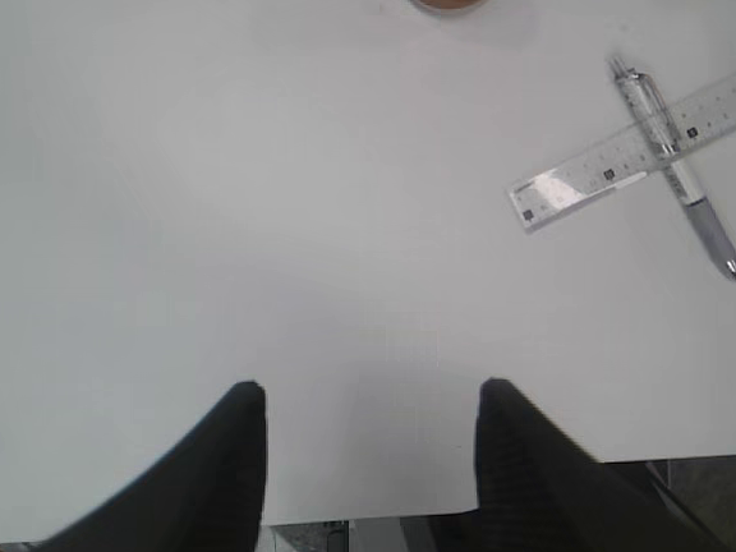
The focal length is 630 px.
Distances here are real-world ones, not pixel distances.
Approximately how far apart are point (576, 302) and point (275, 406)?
0.601ft

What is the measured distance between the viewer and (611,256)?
0.366 metres

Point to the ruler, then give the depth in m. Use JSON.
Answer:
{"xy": [643, 146], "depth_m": 0.356}

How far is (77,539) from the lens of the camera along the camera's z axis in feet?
0.230

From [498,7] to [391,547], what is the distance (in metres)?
0.656

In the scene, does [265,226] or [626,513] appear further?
[265,226]

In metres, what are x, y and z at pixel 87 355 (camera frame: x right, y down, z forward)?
(-0.154, 0.044, 0.346)

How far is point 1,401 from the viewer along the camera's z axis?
34.5cm

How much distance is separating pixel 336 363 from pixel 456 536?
51.6cm

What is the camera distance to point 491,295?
362 mm

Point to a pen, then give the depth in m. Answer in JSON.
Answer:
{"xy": [672, 168], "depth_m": 0.358}

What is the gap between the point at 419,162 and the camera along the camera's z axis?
13.86 inches

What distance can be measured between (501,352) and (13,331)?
0.887 ft

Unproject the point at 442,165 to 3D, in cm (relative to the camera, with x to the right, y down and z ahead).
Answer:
(4.2, -6.2, 35.3)

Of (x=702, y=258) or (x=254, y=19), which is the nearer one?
(x=254, y=19)

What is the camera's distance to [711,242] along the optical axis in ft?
1.191

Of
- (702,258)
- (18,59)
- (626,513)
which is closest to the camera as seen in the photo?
(626,513)

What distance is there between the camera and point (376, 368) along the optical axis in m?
0.360

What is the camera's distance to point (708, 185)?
0.367 m
